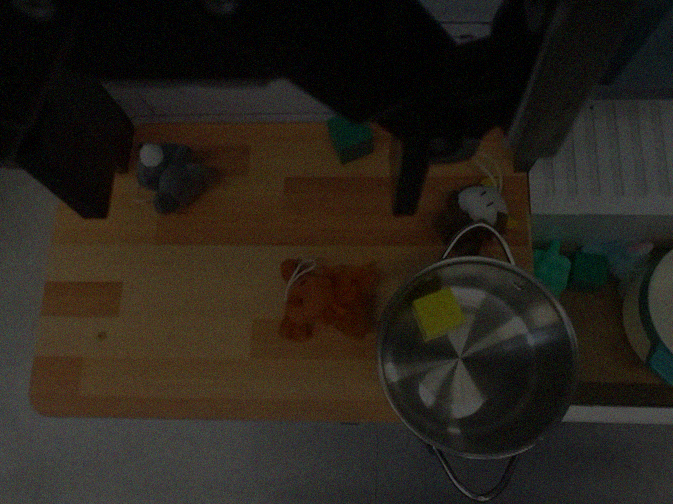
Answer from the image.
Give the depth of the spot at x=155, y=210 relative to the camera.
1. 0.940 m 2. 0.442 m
2
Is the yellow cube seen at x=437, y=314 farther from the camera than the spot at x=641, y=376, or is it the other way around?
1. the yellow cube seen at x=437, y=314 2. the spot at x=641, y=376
2
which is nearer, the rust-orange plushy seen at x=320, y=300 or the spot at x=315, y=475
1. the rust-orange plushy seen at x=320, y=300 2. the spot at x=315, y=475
1
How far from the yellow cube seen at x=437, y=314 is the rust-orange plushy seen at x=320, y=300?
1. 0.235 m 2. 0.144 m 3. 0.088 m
3
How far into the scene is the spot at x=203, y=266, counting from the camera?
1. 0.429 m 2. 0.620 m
1
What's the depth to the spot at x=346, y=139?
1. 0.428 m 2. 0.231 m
1
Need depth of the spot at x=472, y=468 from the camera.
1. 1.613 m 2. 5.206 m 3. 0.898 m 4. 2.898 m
3
